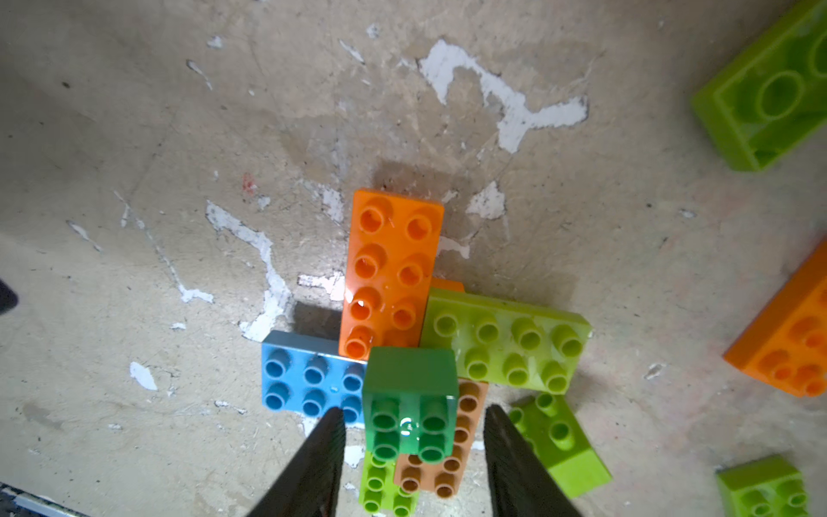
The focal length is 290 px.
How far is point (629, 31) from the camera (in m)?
0.098
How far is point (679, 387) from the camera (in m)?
0.140
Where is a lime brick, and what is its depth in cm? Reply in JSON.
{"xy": [505, 344], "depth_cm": 11.3}
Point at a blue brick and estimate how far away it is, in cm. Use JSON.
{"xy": [309, 375], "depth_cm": 12.2}
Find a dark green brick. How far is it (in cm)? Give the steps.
Position in the image: (408, 403)
Edges: (362, 406), (457, 406)
Size in pixels = 457 - 362 = 95 px
True size: about 3.1 cm
Depth = focal length * true size / size in pixels = 290 * 3.1 / 95 = 9.5 cm
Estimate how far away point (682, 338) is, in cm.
13.2
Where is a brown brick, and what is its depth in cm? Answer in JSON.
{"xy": [448, 474], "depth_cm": 13.6}
